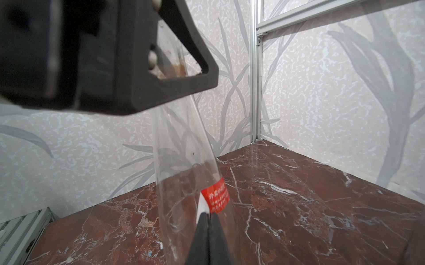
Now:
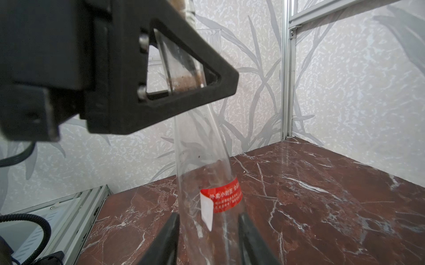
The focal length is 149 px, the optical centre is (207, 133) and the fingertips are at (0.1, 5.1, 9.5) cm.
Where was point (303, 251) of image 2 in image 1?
[281, 260]
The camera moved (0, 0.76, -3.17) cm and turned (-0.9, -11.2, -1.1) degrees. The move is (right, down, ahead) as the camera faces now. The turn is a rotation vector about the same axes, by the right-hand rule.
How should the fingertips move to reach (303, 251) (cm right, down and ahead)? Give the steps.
Same point in image 1: (281, 260)
Lens distortion: small
Without the rotation = (281, 260) rotated by (0.9, 11.2, 1.1) degrees = (317, 274)
Parallax in y = 274 - 251 = 23 px
Pixels from centre = 274 - 133 = 141 px
Depth = (focal length × move down - pixels from centre × move ahead) / parallax = (149 × 0.76 - 141 × (-3.17)) / 23 = (113.24 - (-446.97)) / 23 = 560.21 / 23 = 24.4 cm
Right of the camera ≈ 15.8 cm
Down from the camera ≈ 18.0 cm
From the fingertips = (right, down, depth) - fingertips = (15.8, 18.0, 24.4) - (0.1, 5.1, 9.5) = (15.7, 12.9, 14.9) cm
Would closing now pinch that exact spot? no
